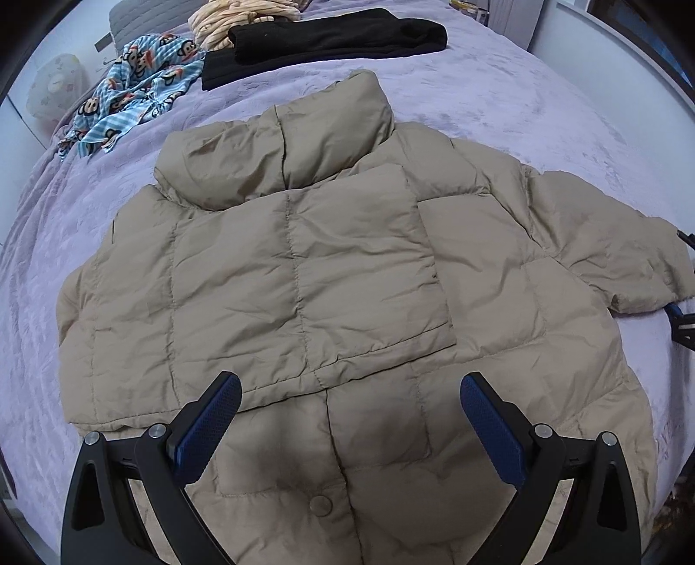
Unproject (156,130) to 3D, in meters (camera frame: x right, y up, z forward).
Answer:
(-0.302, 0.261, 0.276)

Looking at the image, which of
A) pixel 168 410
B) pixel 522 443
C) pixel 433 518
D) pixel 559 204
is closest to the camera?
pixel 522 443

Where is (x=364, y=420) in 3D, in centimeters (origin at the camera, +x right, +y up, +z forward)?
(0.9, -7.5, 15.2)

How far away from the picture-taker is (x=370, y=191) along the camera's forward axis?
173 mm

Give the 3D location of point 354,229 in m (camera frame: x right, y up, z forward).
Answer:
(0.003, 0.044, 0.172)

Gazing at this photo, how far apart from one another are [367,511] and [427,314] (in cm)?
13.3

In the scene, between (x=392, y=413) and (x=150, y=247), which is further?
(x=150, y=247)

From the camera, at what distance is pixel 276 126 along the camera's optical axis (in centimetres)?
19.2

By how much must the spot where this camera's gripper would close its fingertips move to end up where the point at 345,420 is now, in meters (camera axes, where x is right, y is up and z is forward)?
(-0.002, -0.041, 0.022)

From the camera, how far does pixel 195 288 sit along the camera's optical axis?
16.0cm

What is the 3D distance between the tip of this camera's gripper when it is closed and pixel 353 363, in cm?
3.2

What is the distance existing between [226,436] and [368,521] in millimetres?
109

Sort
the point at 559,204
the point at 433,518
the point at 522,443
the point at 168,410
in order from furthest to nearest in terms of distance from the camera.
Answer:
1. the point at 559,204
2. the point at 168,410
3. the point at 433,518
4. the point at 522,443

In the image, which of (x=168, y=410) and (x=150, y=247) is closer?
(x=168, y=410)

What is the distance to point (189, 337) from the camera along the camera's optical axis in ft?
0.497

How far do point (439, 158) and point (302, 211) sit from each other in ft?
0.410

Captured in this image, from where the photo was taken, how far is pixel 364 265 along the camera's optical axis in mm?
169

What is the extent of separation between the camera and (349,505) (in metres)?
0.130

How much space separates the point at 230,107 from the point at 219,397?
39.3 cm

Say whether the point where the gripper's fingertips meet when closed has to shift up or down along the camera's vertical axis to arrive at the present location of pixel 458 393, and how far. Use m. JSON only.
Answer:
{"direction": "down", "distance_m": 0.025}

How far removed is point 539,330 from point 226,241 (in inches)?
8.97

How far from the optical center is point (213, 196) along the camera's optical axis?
0.634 ft

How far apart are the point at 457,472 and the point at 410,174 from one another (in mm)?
217

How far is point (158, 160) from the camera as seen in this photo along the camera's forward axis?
0.195 m

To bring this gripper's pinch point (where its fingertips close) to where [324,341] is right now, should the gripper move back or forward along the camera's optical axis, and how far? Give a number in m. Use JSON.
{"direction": "forward", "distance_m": 0.031}

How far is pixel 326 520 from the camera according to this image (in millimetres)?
125

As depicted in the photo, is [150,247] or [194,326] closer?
[194,326]
